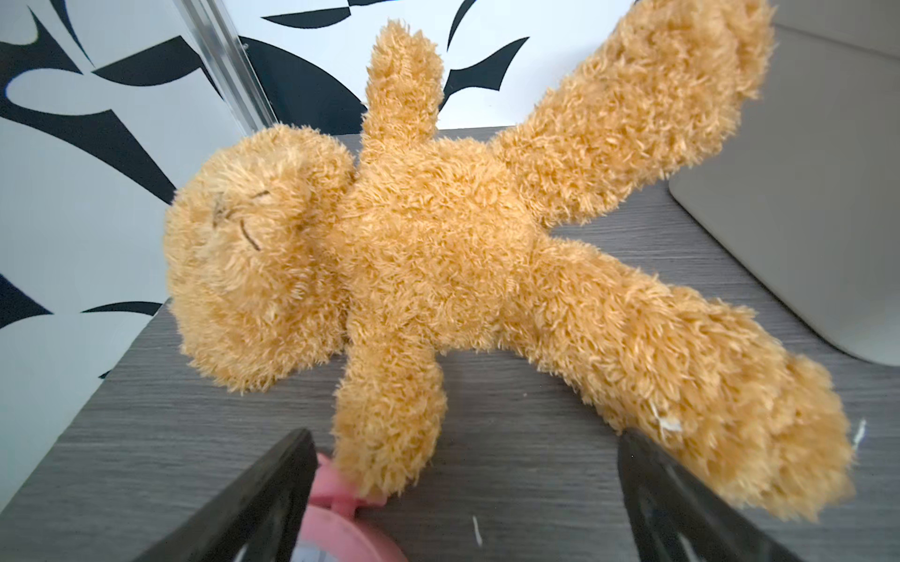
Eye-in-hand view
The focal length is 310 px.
### From the tips of the fingers, how far forward along the approach axis is the teddy bear (inches)?
approx. 2.8 inches

### Calculate the tool-frame translation, excluding approach, that aligns the gripper with the teddy bear. In inches, please.
left: 1.1 inches, up: 1.1 inches

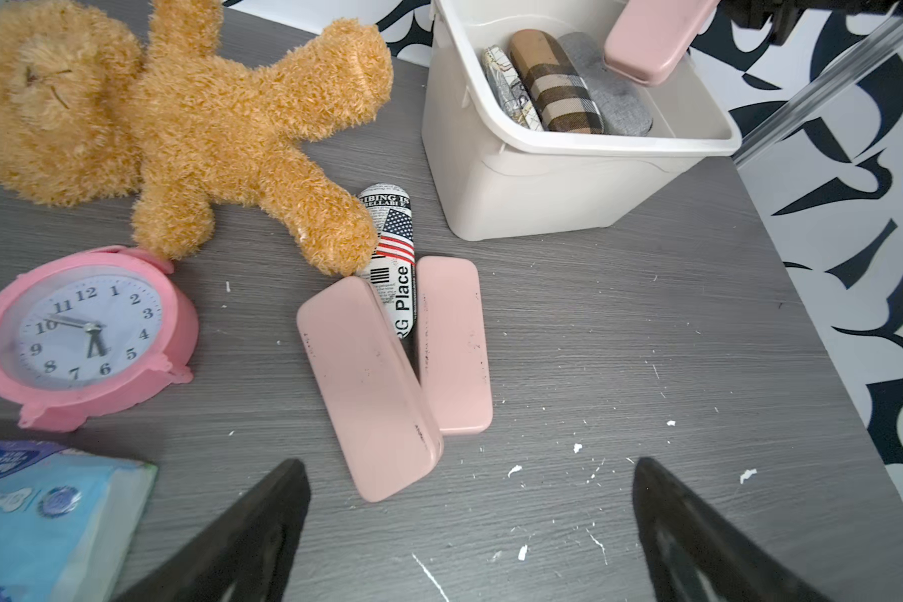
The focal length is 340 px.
### From the tips of the fingers, how far forward along the approach axis is the pink alarm clock (inches)?
approx. 5.0 inches

### Calculate the tool-frame translation, excluding approach, that aligns the gripper with the teddy bear located at (96, 118). In inches, please.
left: 10.4 inches, up: 3.2 inches

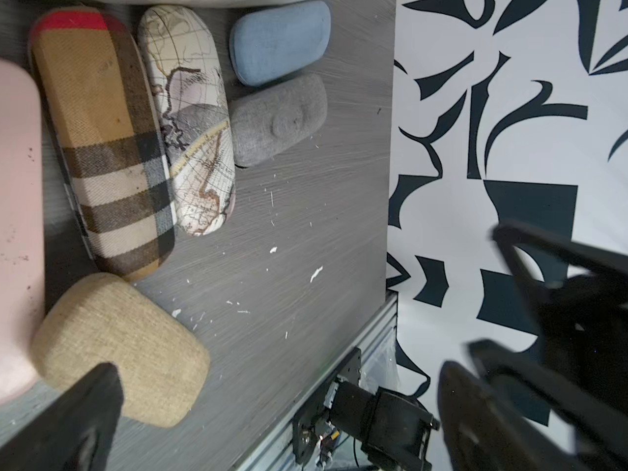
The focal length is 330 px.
### From the tips of the fingers, how far forward along the approach axis is the plaid case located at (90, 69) (inches)?
approx. 4.8 inches

### Calculate the tool-frame translation, excluding approach, that aligns the gripper with the plaid case. In inches, please.
left: 3.8 inches, up: 2.6 inches

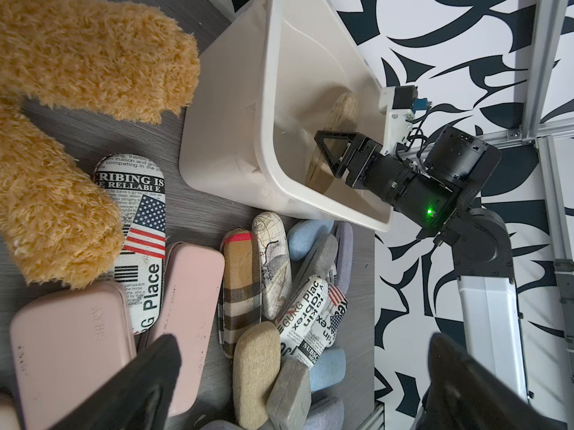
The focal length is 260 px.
### From the tips of the fingers, how far forward along the approach axis is the fuzzy plush toy (inches)?
approx. 4.2 inches

### Calculate the tool-frame translation, excluding approach, that aligns the gripper with the fuzzy plush toy. In inches, please.
left: 6.4 inches, up: 3.9 inches

